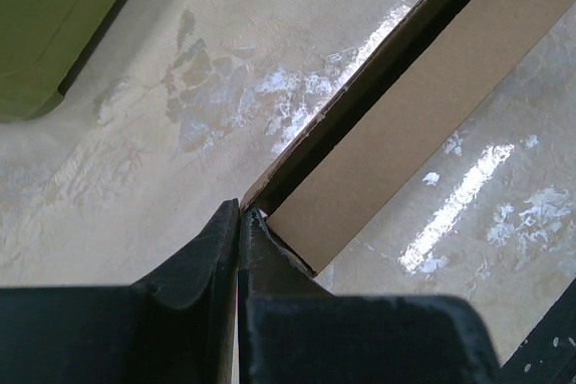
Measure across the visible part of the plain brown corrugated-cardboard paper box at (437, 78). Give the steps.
True size ≈ 2.7 cm
Edges: (417, 59), (471, 110)
Apparent size = sqrt((471 - 417)^2 + (110 - 59)^2) = 74 px
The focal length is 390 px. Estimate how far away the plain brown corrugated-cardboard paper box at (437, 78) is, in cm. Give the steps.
Distance from the camera = focal length * true size / apparent size = 390 * 2.7 / 74 = 14.2 cm
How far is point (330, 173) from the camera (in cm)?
14.4
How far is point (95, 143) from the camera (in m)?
0.323
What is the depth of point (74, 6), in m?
0.273
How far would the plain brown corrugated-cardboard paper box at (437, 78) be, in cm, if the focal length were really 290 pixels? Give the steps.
Distance from the camera = focal length * true size / apparent size = 290 * 2.7 / 74 = 10.6 cm
